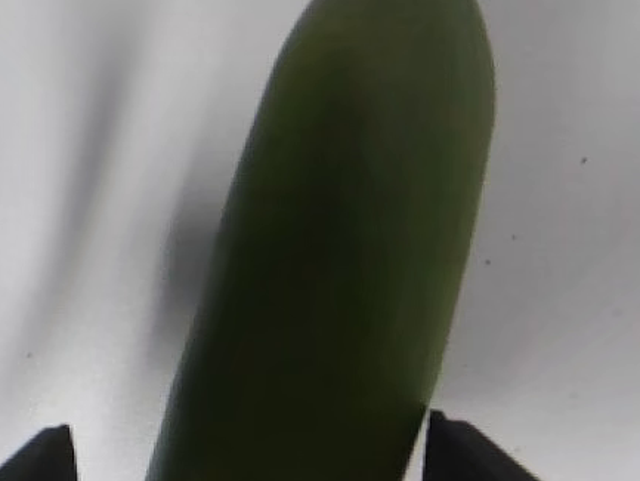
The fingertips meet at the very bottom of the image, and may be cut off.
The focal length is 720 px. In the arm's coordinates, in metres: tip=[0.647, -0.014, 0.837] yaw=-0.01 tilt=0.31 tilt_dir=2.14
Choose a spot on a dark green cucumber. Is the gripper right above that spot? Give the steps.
Dark green cucumber: at (311, 361)
Going straight down, the gripper lands at: (250, 476)
Offset right in the image: about 0.010 m
Offset up in the image: about 0.021 m
Image right, in the arm's axes = (cos(yaw), sin(yaw)) = (cos(-0.01), sin(-0.01)) = (1.000, -0.010)
Image up, in the arm's axes = (-sin(yaw), cos(yaw)) = (0.010, 1.000)
Move = offset right * image right + offset up * image up = 0.010 * (1.000, -0.010) + 0.021 * (0.010, 1.000) = (0.010, 0.021) m
Target = tip + move = (0.647, -0.014) + (0.010, 0.021) = (0.657, 0.007) m
Distance to move = sqrt(0.010^2 + 0.021^2) = 0.023 m
Lined up (within 0.02 m)? 0.023 >= 0.02, so no
